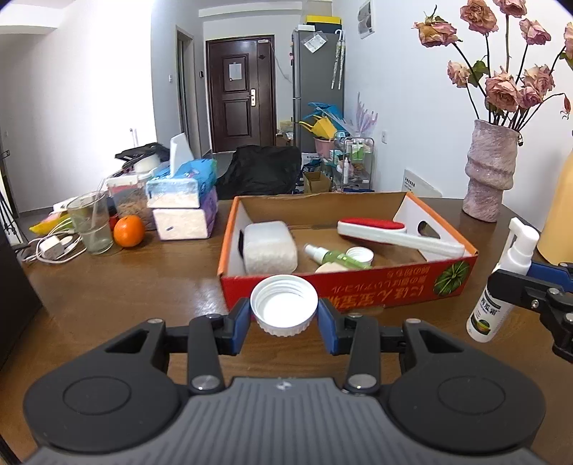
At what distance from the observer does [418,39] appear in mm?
1036

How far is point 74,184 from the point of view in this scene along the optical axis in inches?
98.28

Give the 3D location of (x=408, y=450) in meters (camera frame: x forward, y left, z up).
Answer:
(0.035, -0.024, -0.041)

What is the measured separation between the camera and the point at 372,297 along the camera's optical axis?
0.30m

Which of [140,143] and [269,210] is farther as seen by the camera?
[140,143]

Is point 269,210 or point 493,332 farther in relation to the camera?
point 269,210

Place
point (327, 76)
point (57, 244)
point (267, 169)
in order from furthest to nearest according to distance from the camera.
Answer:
point (327, 76) → point (267, 169) → point (57, 244)

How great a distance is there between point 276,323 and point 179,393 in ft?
0.31

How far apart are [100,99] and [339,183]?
8.611ft

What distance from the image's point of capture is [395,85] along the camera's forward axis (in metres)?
1.45

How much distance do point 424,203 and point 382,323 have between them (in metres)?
0.25

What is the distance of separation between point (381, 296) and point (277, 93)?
4658 mm

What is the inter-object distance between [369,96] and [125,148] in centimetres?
246.6

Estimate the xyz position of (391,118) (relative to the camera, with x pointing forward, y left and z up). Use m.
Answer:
(1.615, -0.734, 0.827)

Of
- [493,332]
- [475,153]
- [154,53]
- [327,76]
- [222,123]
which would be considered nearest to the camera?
[493,332]

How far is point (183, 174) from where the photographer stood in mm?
426

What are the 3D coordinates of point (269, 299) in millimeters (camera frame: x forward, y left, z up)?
(158, 9, -37)

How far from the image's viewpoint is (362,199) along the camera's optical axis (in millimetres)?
484

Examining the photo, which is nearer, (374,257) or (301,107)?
(374,257)

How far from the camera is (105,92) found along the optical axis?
2030mm

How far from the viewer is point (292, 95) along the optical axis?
13.715 feet

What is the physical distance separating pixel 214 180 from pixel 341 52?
2803 mm

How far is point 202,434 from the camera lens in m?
0.04
